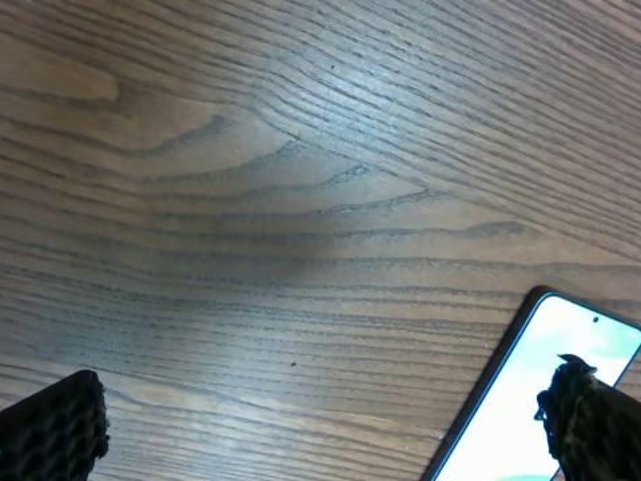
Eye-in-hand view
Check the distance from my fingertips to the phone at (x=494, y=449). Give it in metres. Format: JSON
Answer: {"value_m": 0.20}
